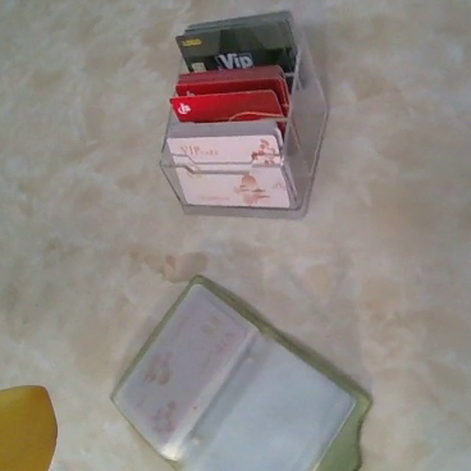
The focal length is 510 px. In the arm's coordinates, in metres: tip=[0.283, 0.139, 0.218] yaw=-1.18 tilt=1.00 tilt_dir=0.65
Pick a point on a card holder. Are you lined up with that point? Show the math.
Card holder: pixel (269, 184)
Where the gripper would land if it went straight down: (447, 465)
Error right in the image ≈ -0.093 m
Error up in the image ≈ 0.179 m
Image right, in the arm's axes = (cos(yaw), sin(yaw)) = (cos(-1.18), sin(-1.18)) = (0.381, -0.925)
Image up, in the arm's axes = (-sin(yaw), cos(yaw)) = (0.925, 0.381)
Move = error right × image right + error up × image up = -0.093 × (0.381, -0.925) + 0.179 × (0.925, 0.381) = (0.130, 0.154) m
Goal = tip + move = (0.283, 0.139) + (0.130, 0.154) = (0.413, 0.293) m
Length of the move = √(0.130² + 0.154²) = 0.202 m
Lined up (within 0.02 m)? 0.202 ≥ 0.02, so no
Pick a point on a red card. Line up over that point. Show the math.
Red card: pixel (252, 104)
Where the gripper would land if it went straight down: (447, 465)
Error right in the image ≈ -0.087 m
Error up in the image ≈ 0.217 m
Image right, in the arm's axes = (cos(yaw), sin(yaw)) = (cos(-1.18), sin(-1.18)) = (0.381, -0.925)
Image up, in the arm's axes = (-sin(yaw), cos(yaw)) = (0.925, 0.381)
Move = error right × image right + error up × image up = -0.087 × (0.381, -0.925) + 0.217 × (0.925, 0.381) = (0.168, 0.163) m
Goal = tip + move = (0.283, 0.139) + (0.168, 0.163) = (0.451, 0.302) m
Length of the move = √(0.168² + 0.163²) = 0.234 m
Lined up already (within 0.02 m)? 0.234 ≥ 0.02, so no
